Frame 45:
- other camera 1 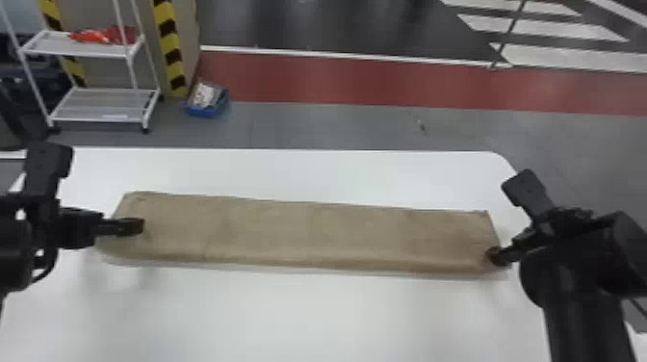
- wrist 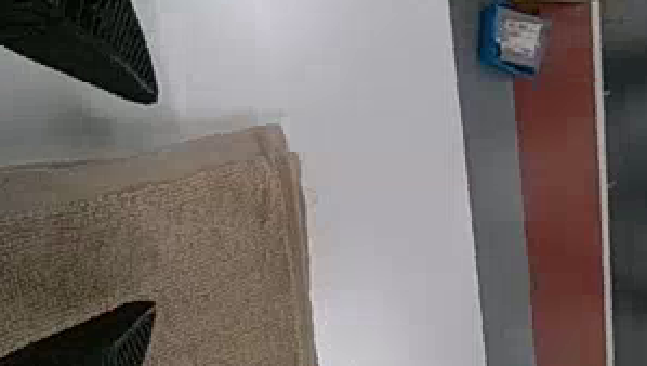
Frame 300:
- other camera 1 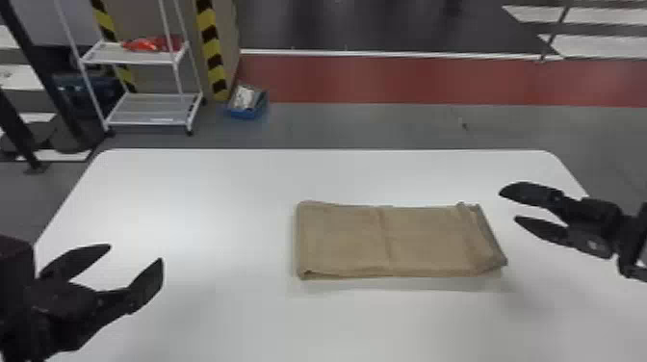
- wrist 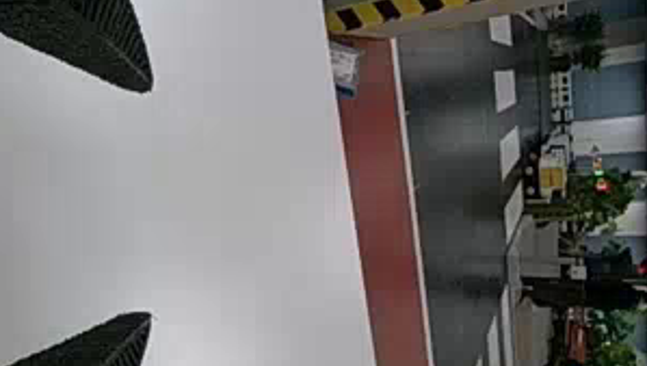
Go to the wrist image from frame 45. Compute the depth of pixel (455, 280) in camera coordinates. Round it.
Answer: 35 centimetres
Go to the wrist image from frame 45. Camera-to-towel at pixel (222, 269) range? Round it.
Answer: 23 centimetres
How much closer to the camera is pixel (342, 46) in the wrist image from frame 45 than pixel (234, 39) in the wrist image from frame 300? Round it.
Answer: 14 centimetres
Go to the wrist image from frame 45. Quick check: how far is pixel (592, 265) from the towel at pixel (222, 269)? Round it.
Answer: 274 centimetres
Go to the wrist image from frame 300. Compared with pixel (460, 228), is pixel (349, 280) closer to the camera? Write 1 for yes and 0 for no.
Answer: 1
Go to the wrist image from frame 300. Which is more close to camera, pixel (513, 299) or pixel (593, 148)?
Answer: pixel (513, 299)
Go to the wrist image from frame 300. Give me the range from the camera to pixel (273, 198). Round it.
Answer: 45 centimetres
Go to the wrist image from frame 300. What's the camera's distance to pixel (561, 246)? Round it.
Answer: 878 centimetres
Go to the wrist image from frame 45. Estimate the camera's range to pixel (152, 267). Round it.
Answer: 21 centimetres
